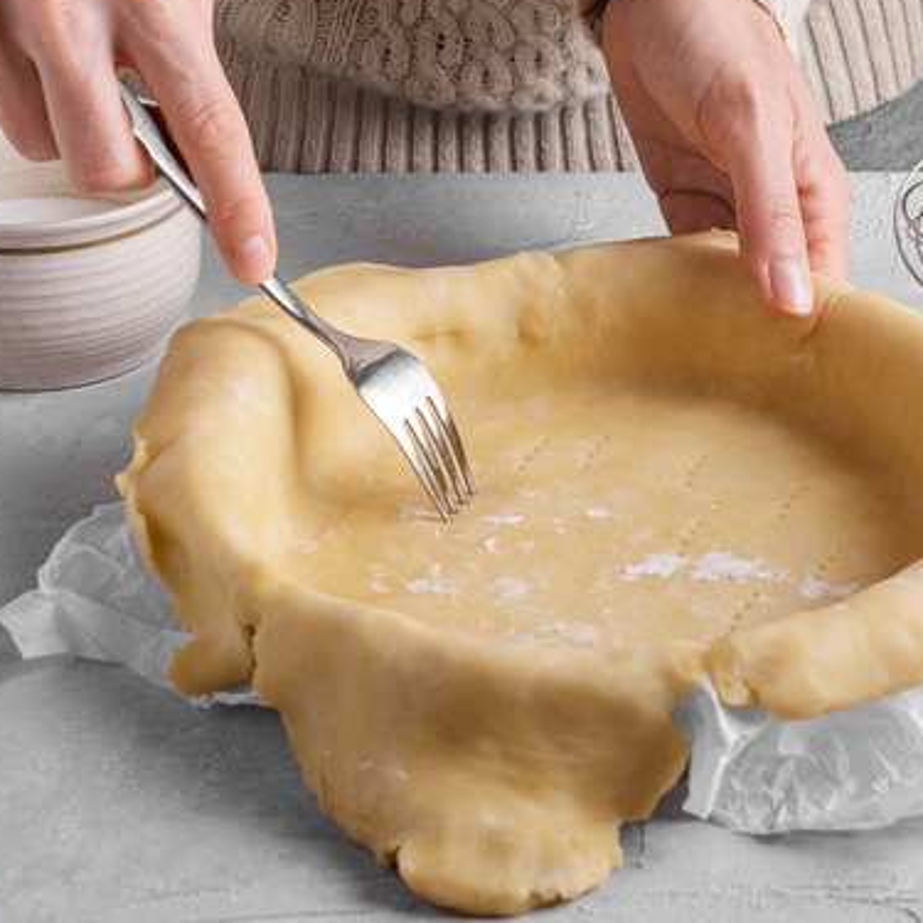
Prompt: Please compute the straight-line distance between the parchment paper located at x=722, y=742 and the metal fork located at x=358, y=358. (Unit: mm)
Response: 192 mm.

